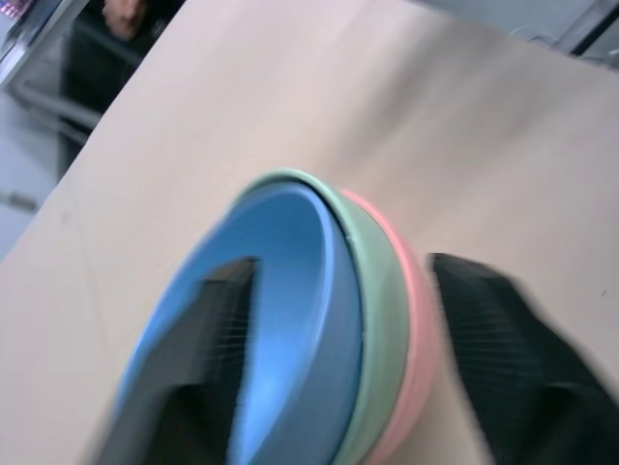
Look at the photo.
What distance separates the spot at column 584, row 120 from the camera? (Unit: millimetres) Approximately 181 mm.
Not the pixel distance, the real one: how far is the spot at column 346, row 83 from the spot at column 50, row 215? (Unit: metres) The distance is about 0.534 m.
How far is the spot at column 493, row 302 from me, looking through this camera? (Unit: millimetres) Roughly 73 mm from the viewpoint.
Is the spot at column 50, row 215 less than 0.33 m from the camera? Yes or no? No
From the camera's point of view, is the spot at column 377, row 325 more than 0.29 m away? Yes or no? No
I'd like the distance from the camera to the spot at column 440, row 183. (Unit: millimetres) About 214 mm.
